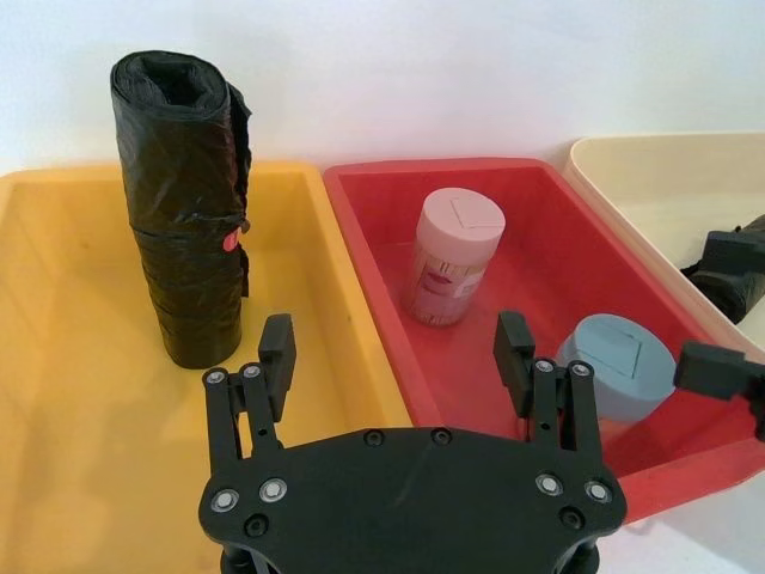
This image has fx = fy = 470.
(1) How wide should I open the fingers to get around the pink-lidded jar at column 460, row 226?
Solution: 4.6 centimeters
